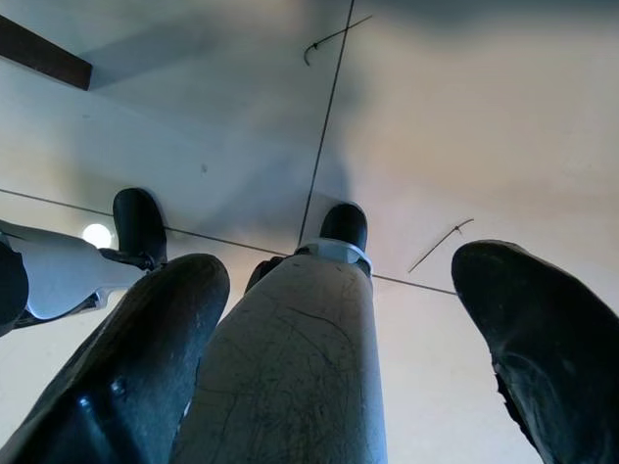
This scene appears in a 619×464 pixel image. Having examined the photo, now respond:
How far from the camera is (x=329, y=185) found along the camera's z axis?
619 millimetres

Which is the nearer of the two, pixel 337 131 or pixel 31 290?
pixel 31 290

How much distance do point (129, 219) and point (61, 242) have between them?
0.220 metres

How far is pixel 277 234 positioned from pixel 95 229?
12.13 inches

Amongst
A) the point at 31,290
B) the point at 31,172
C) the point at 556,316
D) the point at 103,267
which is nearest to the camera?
the point at 556,316

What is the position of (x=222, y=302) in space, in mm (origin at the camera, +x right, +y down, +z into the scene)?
(-23, 18, 104)

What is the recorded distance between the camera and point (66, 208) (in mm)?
661

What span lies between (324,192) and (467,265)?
0.530 meters

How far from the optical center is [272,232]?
634mm

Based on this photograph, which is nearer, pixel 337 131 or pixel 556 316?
pixel 556 316

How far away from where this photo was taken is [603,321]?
6.5cm

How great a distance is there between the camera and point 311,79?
606 millimetres

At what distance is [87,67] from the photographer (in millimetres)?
558

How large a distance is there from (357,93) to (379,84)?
0.118ft

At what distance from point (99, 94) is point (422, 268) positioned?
590 mm

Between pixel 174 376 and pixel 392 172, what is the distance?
0.570 meters

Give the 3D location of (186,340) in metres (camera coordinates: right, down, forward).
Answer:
(-0.024, 0.021, 0.077)

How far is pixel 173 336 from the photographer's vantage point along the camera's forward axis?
72 mm

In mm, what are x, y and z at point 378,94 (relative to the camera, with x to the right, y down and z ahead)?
(105, -209, 599)

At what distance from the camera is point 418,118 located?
23.56 inches

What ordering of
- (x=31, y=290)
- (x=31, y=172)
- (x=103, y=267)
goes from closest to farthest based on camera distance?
1. (x=31, y=290)
2. (x=103, y=267)
3. (x=31, y=172)

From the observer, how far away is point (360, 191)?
2.021 ft

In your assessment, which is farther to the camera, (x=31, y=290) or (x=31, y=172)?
(x=31, y=172)
